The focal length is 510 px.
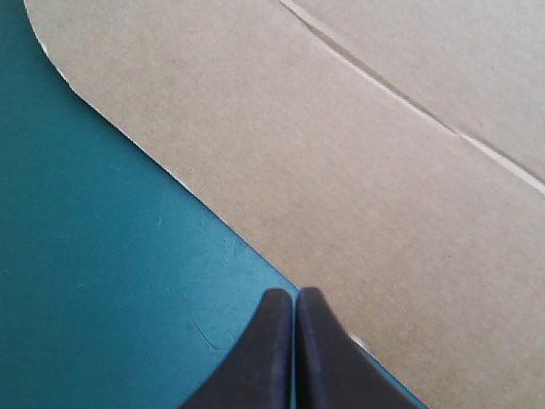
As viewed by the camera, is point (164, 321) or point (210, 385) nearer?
point (210, 385)

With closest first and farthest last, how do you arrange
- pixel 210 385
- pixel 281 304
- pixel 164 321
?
pixel 210 385, pixel 281 304, pixel 164 321

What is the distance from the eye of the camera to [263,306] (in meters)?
0.11

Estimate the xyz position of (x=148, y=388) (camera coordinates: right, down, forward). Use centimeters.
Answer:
(-5.4, 8.1, 22.8)

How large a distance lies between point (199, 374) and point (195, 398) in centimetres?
16.0

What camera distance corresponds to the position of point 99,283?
242 millimetres

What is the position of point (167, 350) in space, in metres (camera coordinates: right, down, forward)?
(-0.047, 0.065, 0.232)

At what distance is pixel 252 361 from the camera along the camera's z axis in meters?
0.09

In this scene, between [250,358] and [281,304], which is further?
[281,304]

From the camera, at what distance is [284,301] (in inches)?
4.33

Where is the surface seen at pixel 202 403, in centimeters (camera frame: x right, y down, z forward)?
(-1.0, 2.9, 7.5)

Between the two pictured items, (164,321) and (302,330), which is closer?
(302,330)

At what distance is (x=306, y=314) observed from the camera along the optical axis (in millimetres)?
103

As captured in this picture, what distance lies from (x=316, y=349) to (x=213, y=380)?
0.02 m

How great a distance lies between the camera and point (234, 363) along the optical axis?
0.285 ft

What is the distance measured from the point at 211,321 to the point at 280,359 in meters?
0.15

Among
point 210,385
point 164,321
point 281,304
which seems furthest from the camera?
point 164,321

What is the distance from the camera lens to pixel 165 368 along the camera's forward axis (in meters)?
0.23

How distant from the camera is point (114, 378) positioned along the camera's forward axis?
0.23 metres

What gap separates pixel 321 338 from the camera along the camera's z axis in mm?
94
